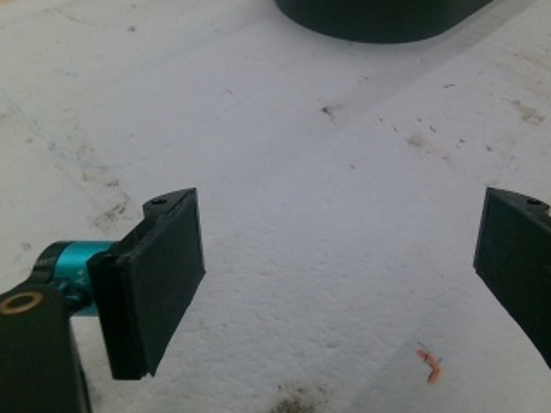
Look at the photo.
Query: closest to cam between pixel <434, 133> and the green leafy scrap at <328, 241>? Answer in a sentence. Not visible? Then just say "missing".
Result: missing
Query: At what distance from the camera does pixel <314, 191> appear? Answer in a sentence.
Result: Seen from the camera, pixel <314, 191> lies at a depth of 0.174 meters.
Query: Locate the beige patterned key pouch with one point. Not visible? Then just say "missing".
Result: missing
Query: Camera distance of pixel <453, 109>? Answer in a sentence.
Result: The z-distance from the camera to pixel <453, 109> is 0.209 meters.
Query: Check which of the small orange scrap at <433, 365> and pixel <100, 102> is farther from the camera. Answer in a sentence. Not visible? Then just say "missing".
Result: Between the small orange scrap at <433, 365> and pixel <100, 102>, the greater distance from the camera belongs to pixel <100, 102>.
